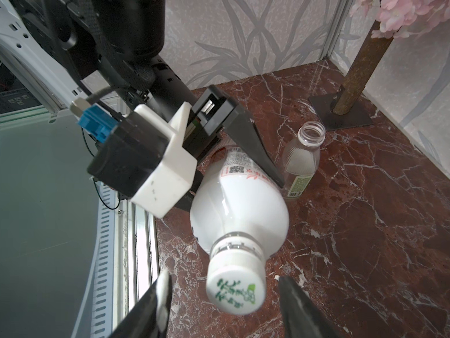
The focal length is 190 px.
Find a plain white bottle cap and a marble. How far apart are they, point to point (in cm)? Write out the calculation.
Plain white bottle cap: pixel (236, 275), depth ≈ 8.9 cm
Marble: pixel (392, 251), depth ≈ 39.3 cm
Gap across the image ≈ 35.6 cm
Depth gap = 39.3 − 8.9 = 30.4 cm
Straight-line distance = √(gap across the image² + depth gap²) = √(35.6² + 30.4²) = 46.8 cm
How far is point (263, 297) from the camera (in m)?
0.091
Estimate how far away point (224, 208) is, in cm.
12.3
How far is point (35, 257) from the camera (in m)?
0.420
